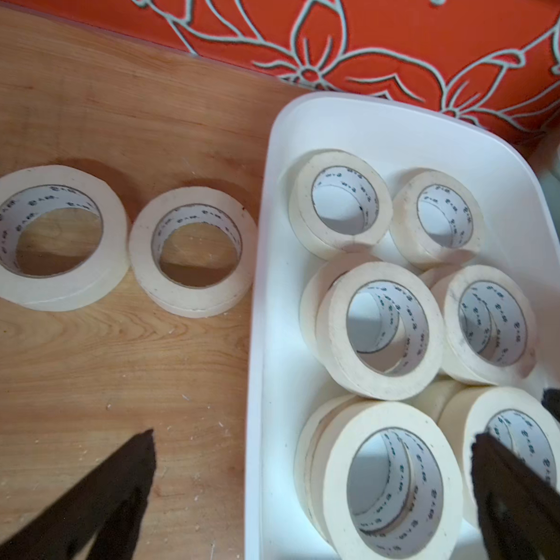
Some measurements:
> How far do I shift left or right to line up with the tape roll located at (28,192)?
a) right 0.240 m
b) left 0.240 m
b)
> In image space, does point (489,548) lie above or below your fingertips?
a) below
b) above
a)
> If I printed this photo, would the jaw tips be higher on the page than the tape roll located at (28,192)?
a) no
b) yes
a)
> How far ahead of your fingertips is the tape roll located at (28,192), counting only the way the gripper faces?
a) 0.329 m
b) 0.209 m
b)
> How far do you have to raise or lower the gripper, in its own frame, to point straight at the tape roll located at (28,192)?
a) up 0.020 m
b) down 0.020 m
a)
